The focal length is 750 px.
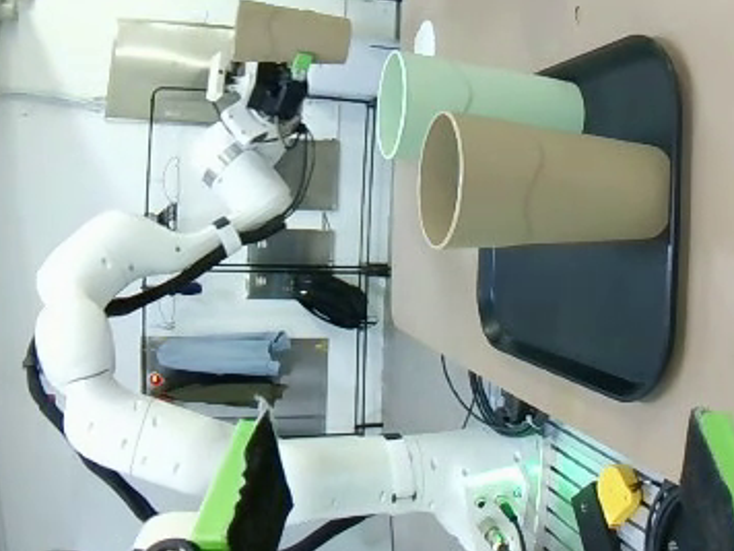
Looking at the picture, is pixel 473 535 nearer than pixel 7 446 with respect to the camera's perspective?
Yes

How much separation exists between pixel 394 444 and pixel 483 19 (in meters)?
0.566

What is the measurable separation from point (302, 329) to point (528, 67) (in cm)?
373.9

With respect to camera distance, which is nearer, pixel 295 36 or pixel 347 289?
pixel 295 36

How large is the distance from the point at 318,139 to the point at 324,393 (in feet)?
4.888

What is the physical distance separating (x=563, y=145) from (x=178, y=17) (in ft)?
13.474

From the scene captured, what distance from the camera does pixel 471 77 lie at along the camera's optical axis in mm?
554

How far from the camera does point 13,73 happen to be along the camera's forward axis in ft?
12.878

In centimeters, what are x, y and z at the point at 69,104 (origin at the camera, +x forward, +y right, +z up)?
(401.4, -173.4, 94.8)

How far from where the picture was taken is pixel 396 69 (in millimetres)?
580

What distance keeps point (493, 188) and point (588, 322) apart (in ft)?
0.692

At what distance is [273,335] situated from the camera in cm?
427.0

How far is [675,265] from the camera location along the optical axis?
458 millimetres

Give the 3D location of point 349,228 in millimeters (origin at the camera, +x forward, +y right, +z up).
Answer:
(4380, -105, 275)

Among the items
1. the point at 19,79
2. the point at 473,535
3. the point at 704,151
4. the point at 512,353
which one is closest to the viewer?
the point at 704,151

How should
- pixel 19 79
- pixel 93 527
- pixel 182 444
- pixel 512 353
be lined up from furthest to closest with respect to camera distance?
pixel 93 527 → pixel 19 79 → pixel 182 444 → pixel 512 353

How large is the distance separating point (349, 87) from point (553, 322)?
12.427 feet

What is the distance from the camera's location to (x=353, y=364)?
14.613 ft

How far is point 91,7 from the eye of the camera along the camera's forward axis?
398.9 cm

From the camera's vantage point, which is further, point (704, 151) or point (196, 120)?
point (196, 120)

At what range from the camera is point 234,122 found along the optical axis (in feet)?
3.690

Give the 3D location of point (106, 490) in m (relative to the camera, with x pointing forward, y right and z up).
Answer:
(4.244, -1.596, -1.293)

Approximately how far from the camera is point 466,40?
86.7cm
